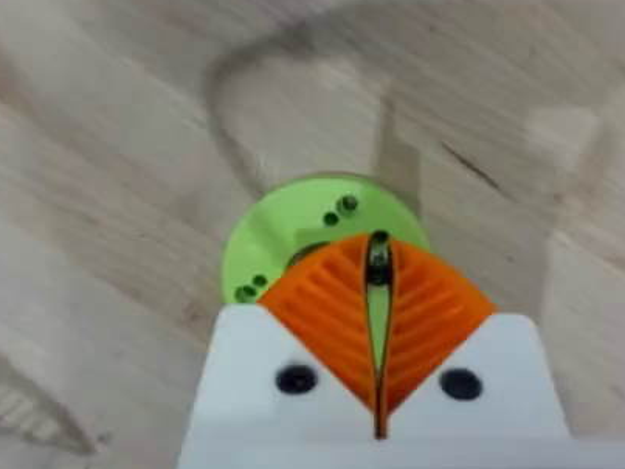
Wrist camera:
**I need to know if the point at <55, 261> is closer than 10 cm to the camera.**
No

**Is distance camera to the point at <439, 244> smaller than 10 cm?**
No

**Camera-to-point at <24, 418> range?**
About 29.3 cm

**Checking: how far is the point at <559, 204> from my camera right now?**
About 23.7 cm

